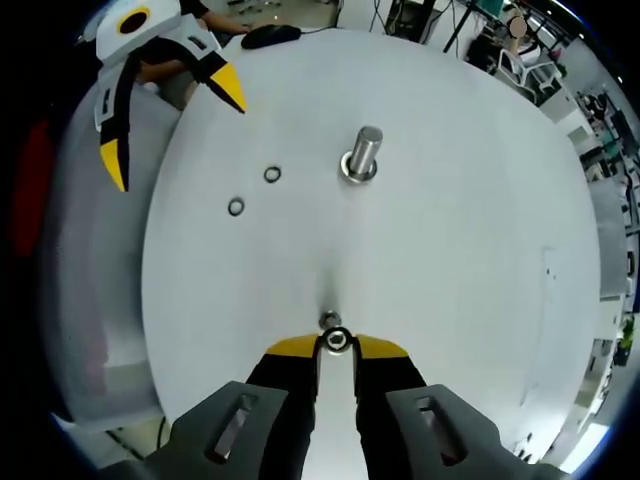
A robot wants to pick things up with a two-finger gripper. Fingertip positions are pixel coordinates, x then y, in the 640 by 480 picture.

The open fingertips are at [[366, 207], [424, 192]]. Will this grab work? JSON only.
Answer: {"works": false, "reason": "misses"}

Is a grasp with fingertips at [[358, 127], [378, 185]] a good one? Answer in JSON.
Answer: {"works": true}

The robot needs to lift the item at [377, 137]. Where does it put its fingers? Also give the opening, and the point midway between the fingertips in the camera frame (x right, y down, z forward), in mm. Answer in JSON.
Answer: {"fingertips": [[340, 149], [385, 166]], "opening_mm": 41, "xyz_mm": [31, -74, 170]}

